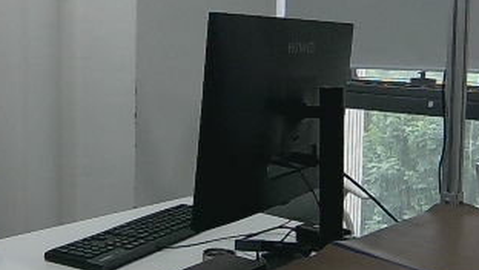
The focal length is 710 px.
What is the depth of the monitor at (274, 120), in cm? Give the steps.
Actual span ≈ 32.0 cm
Endpoints: (267, 211), (283, 16)
Span in the image = √((283 - 267)² + (211 - 16)²) = 196 px
Depth = focal length × actual span / span in the image = 710 × 32.0 / 196 = 115.9 cm
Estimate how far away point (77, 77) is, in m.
2.533
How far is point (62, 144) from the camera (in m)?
2.606
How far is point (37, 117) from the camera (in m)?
2.547
